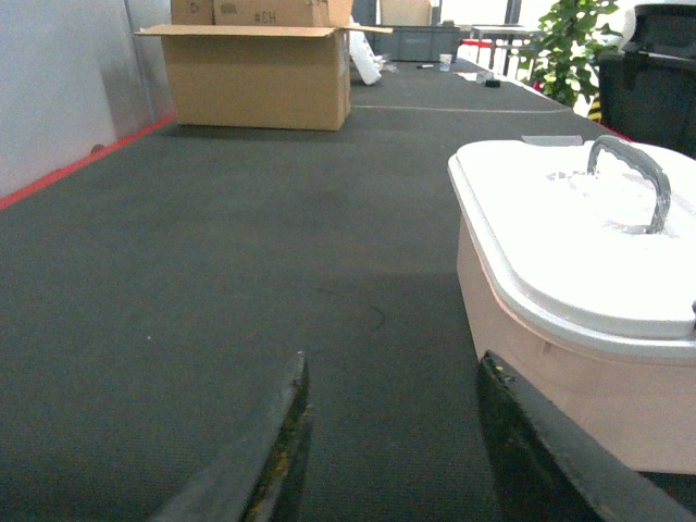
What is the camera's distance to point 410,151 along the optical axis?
1018mm

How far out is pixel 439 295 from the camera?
505 millimetres

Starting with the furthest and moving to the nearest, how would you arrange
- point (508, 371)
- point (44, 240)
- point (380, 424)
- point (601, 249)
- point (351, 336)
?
point (44, 240) > point (351, 336) > point (380, 424) > point (601, 249) > point (508, 371)

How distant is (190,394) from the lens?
14.95 inches

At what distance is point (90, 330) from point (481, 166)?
16.85 inches

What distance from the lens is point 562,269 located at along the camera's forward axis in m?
0.255

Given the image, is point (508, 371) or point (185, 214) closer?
point (508, 371)

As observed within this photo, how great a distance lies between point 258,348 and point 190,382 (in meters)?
0.068

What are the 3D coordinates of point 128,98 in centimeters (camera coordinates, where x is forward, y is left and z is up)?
(112.2, 58.1, 44.1)

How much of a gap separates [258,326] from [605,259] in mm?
325

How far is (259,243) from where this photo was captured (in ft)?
2.037

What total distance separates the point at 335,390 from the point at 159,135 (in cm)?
99.0

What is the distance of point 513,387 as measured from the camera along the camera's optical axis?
0.083 metres

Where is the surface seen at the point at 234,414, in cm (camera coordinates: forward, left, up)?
(36.1, 9.9, -12.1)

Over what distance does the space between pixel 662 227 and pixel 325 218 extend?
48.1 centimetres

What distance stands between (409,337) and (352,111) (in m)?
1.122

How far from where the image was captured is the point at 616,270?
0.832ft

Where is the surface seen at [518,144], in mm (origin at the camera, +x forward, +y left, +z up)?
(467, -176, 135)

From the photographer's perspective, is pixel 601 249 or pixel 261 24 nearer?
pixel 601 249

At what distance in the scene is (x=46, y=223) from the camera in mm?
679

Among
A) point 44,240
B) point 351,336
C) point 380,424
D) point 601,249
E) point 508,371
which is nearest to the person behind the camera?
point 508,371

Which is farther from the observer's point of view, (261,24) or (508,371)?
(261,24)

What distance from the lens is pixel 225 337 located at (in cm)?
44.3
